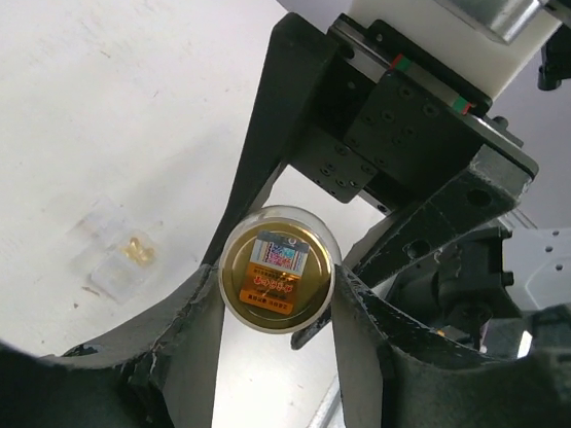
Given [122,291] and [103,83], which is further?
[103,83]

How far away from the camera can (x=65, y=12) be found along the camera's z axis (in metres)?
0.44

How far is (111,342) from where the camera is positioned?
0.248 ft

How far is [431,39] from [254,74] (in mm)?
426

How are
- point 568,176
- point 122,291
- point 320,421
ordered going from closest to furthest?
point 122,291 → point 320,421 → point 568,176

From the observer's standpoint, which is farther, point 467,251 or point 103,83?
point 103,83

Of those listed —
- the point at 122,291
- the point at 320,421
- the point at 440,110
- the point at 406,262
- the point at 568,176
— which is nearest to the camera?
the point at 440,110

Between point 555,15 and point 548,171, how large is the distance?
2.047ft

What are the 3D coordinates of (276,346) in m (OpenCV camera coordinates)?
(-0.009, 0.130, 0.392)

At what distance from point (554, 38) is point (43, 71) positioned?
1.410ft

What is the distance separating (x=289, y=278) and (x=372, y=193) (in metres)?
0.09

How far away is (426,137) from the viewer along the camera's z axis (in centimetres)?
14.6

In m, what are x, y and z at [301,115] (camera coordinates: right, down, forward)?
(0.006, -0.037, 0.154)

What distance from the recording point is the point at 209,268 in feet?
0.44

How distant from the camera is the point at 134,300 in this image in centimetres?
35.1

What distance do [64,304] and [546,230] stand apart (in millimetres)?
416

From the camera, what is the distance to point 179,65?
48.1 cm

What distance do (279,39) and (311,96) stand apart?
0.02m

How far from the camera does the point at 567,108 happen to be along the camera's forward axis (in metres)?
0.55

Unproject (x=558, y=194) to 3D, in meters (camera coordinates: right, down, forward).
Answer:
(0.428, -0.030, 0.635)

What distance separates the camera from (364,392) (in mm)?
90

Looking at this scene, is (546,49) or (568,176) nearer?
(546,49)

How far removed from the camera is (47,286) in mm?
326
